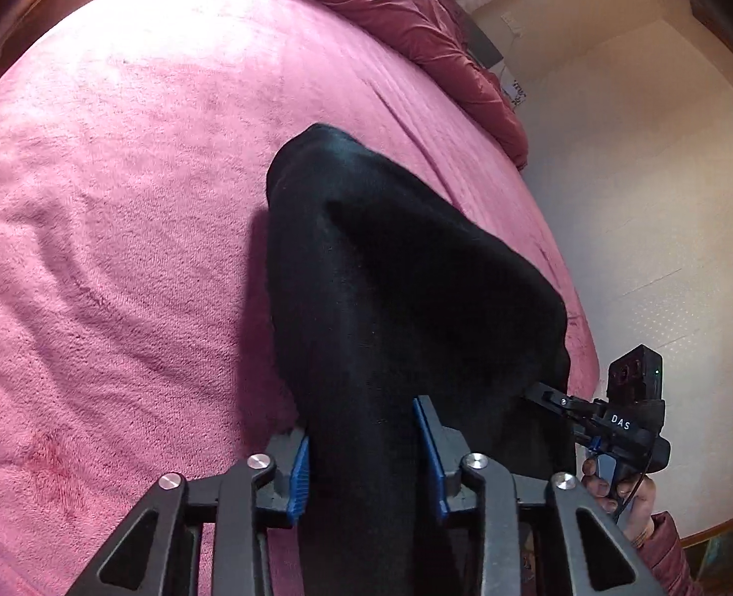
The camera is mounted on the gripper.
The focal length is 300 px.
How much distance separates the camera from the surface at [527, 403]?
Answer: approx. 0.220 m
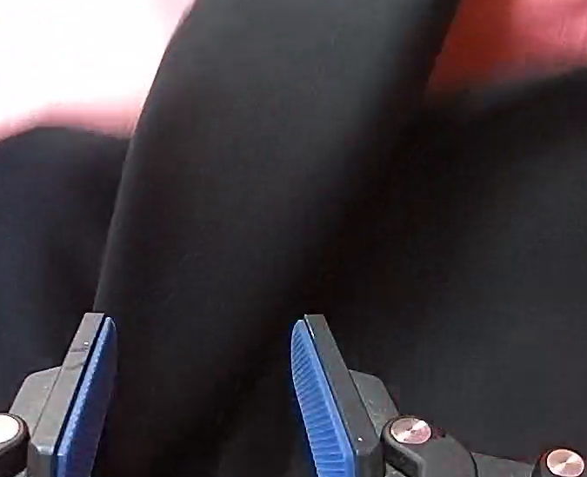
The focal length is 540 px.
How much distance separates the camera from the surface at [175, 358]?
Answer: approx. 0.152 m
